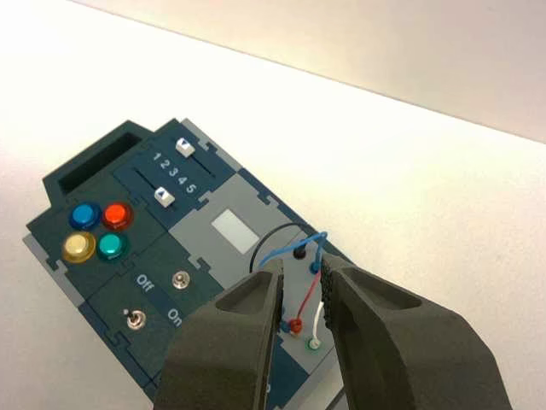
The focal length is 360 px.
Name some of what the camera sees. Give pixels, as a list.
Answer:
- red wire (305, 299)

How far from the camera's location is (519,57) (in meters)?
0.447

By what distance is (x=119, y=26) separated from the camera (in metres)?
0.632

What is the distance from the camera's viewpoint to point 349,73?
56.7cm

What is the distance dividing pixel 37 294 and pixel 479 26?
62.6cm

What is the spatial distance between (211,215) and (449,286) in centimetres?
30.5

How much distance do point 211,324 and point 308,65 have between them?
0.567 metres

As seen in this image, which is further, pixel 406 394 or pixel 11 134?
pixel 11 134

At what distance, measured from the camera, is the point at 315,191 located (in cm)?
50.0

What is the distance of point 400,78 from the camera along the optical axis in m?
0.539

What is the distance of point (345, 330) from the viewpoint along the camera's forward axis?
4.50 inches

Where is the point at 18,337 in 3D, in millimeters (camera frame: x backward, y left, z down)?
(-415, 288, 151)

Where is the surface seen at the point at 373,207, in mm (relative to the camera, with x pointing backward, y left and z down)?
(-491, -137, 3)

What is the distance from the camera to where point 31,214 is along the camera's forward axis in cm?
47.9

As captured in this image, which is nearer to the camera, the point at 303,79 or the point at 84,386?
the point at 84,386

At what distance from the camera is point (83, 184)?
402mm

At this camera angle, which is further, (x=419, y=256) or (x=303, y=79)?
(x=303, y=79)

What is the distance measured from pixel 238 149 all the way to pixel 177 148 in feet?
0.398
